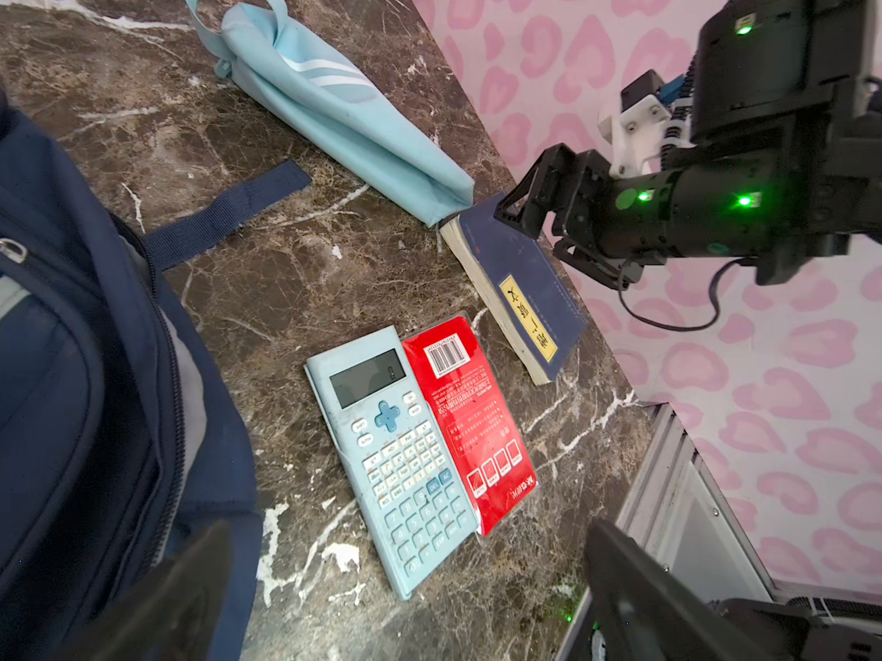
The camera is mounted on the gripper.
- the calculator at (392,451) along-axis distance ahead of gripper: 0.140 m
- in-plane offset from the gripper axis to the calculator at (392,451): 0.006 m to the left, 0.105 m down
